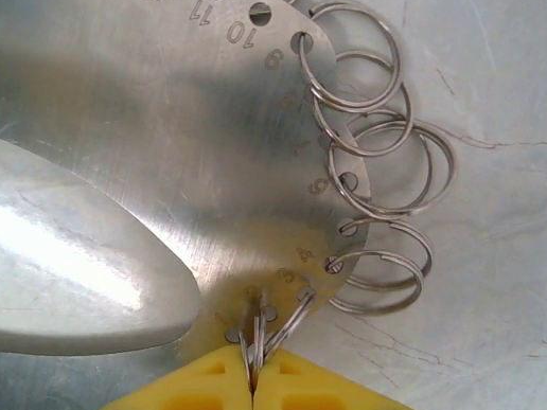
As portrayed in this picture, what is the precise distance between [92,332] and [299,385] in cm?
5.7

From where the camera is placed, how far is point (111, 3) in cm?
8.3

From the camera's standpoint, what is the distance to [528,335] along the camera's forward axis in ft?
0.358

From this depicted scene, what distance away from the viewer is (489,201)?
0.330 ft

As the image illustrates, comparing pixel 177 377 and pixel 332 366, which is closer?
pixel 177 377

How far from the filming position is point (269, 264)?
96mm

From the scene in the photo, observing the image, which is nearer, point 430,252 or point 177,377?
point 177,377

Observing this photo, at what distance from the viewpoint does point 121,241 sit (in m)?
0.096

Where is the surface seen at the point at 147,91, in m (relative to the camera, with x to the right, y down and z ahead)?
(-0.027, -0.024, 0.087)

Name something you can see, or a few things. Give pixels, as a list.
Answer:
- keyring (310, 74)

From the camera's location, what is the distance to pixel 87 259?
0.096 meters

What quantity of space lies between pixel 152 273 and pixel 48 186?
0.031 metres

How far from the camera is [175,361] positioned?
0.336ft

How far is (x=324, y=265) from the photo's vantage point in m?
0.097

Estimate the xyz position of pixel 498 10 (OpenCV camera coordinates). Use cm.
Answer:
(4.7, -4.1, 9.1)

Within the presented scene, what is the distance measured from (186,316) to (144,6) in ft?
0.230

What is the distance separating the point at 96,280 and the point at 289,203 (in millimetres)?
50
